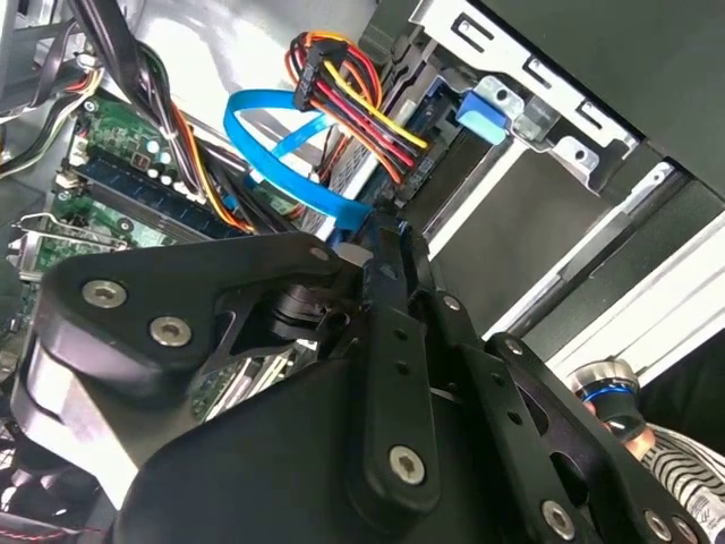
Query: Along the viewing direction, how far away is the surface at (457, 393)? Roughly is fine.
Result: 10 centimeters
Query: Is the surface at (256, 68) nearer to the point the photo was taken from than the surface at (296, 134)? Yes or no?
Result: no
Query: The surface at (688, 52) to the surface at (145, 234), how far? Roughly is fine.
Result: 33 centimeters
